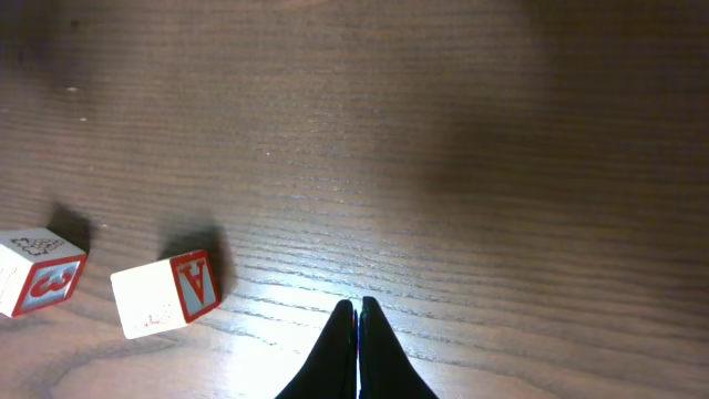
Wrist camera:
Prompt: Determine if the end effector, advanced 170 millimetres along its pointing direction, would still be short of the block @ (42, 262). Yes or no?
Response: No

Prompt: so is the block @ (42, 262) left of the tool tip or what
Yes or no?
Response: Yes

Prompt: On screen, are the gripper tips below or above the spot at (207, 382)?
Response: Above

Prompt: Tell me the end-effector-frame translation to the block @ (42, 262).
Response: Left by 146 millimetres, down by 26 millimetres, forward by 68 millimetres

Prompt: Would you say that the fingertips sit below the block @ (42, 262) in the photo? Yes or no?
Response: Yes

